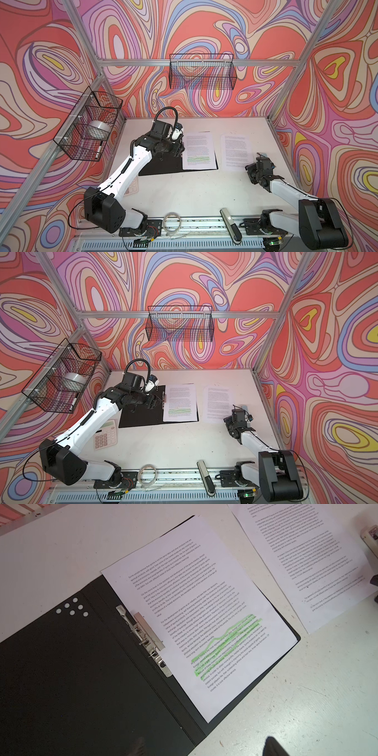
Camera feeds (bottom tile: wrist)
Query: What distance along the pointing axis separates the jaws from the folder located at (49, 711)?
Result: 5.7 inches
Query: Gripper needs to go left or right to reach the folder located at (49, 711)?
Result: left
